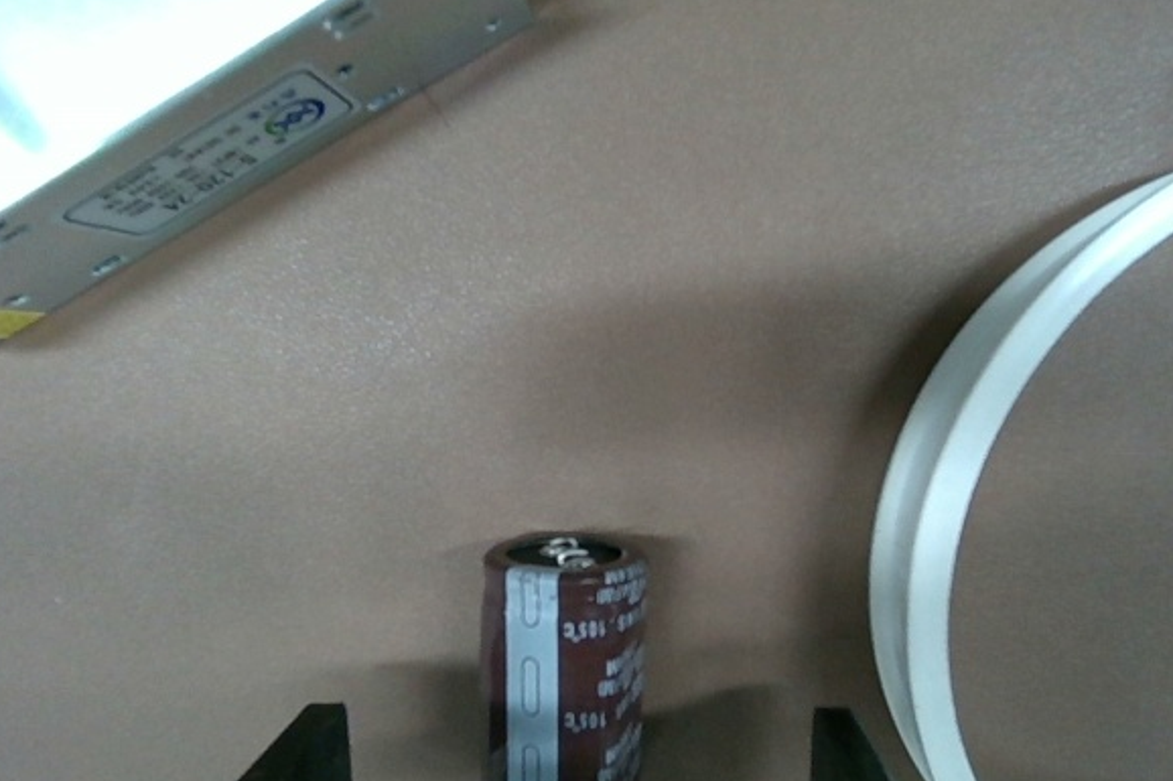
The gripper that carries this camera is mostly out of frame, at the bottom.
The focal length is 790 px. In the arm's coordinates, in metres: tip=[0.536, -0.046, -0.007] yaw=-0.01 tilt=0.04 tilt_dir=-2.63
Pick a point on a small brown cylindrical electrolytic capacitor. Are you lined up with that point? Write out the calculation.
Small brown cylindrical electrolytic capacitor: at (563, 595)
Spot straight below the gripper: (580, 750)
Offset right in the picture ≈ 0.001 m
Offset up in the picture ≈ 0.041 m
Picture right, in the arm's axes = (cos(yaw), sin(yaw)) = (cos(-0.01), sin(-0.01)) = (1.000, -0.010)
Picture up, in the arm's axes = (-sin(yaw), cos(yaw)) = (0.010, 1.000)
Move = offset right * picture right + offset up * picture up = 0.001 * (1.000, -0.010) + 0.041 * (0.010, 1.000) = (0.001, 0.041) m
Target = tip + move = (0.536, -0.046) + (0.001, 0.041) = (0.537, -0.005) m
Length of the move = sqrt(0.001^2 + 0.041^2) = 0.041 m
Lined up (within 0.02 m)? 0.041 >= 0.02, so no
